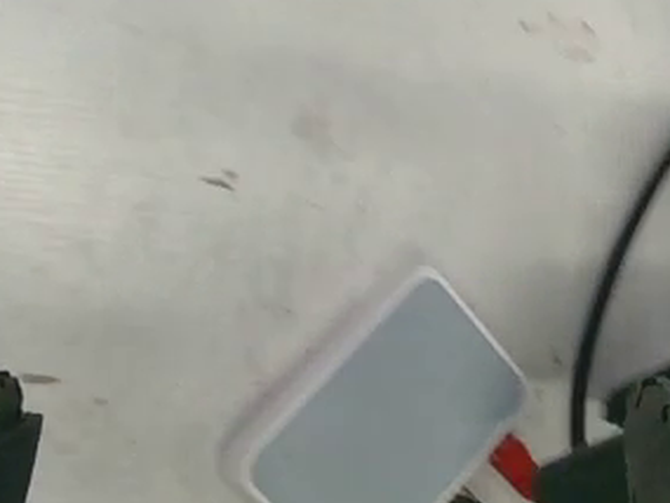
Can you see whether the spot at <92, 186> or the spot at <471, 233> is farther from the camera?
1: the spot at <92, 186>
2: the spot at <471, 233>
2
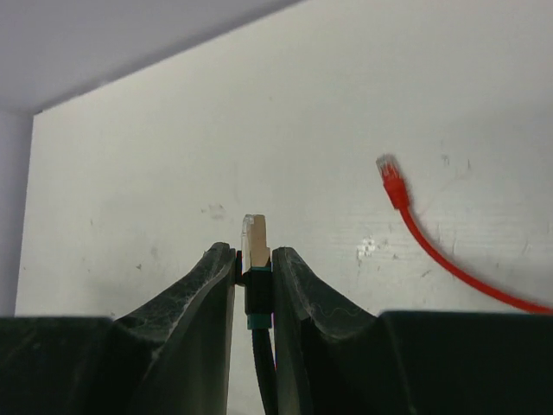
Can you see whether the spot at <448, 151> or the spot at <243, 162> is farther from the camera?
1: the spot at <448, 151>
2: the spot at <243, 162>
2
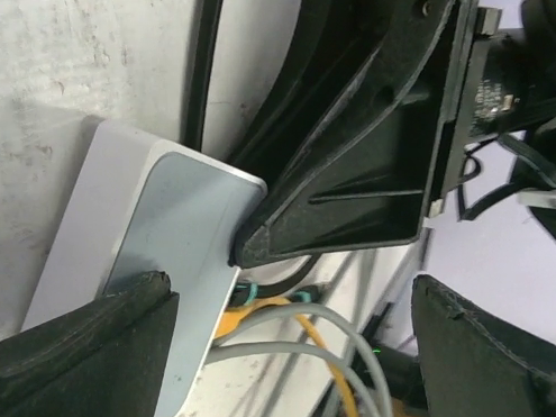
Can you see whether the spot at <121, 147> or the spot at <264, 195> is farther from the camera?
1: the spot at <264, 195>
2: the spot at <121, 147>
1
